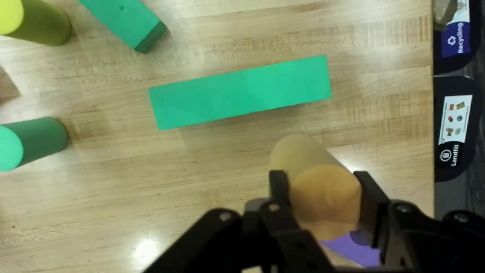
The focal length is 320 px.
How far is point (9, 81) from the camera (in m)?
0.32
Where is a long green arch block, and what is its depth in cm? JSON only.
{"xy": [241, 93], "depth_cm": 26.9}
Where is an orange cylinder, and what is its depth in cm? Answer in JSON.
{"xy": [326, 203], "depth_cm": 15.0}
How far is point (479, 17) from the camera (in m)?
0.81
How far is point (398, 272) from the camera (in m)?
0.09
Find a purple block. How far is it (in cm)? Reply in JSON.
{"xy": [355, 252], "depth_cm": 35.3}
